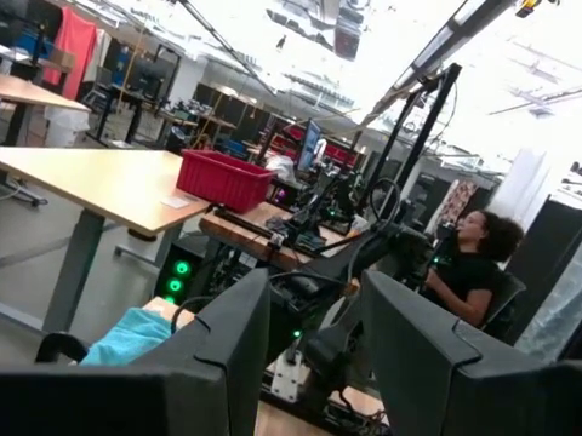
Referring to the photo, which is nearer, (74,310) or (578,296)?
(74,310)

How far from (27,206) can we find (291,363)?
327.9 centimetres

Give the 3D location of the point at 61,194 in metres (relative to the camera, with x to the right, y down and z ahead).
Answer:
(-0.848, -0.087, 1.425)

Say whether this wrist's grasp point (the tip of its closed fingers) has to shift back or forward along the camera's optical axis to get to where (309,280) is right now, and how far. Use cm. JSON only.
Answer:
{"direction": "forward", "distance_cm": 49.0}

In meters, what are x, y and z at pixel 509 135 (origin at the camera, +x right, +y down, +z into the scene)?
(2.750, -1.045, 4.968)

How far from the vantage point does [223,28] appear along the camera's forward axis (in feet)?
17.97

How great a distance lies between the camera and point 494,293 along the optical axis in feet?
6.95

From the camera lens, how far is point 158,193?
6.327 ft

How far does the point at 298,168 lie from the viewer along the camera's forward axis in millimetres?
3395

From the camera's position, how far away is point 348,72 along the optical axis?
5.33m

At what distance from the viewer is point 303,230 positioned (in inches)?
80.82

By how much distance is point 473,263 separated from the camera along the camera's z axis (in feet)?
7.15

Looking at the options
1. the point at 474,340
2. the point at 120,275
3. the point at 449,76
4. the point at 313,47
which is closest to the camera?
the point at 474,340

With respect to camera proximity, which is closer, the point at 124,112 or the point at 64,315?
the point at 64,315

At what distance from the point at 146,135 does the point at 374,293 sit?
585.7 cm

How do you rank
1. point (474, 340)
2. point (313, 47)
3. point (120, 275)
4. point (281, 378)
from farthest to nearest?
point (313, 47), point (120, 275), point (281, 378), point (474, 340)

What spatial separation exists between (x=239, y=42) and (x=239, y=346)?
599.6cm

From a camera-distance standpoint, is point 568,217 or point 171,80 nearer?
point 568,217

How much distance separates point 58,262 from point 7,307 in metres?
0.74

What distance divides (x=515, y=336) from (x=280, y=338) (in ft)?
11.31

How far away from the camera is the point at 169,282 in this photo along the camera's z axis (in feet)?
7.78

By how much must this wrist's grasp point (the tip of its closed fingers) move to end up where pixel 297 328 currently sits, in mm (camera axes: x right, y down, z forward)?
(1, 144, 471)

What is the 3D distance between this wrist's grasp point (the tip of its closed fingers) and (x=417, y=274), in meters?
0.66

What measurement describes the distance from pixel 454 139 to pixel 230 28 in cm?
339.5

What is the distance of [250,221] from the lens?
81.89 inches

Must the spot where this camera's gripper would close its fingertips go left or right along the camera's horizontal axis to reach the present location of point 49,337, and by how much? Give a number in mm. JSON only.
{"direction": "left", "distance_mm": 398}

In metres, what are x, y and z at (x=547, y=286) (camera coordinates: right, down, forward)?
(2.082, 0.557, 3.198)
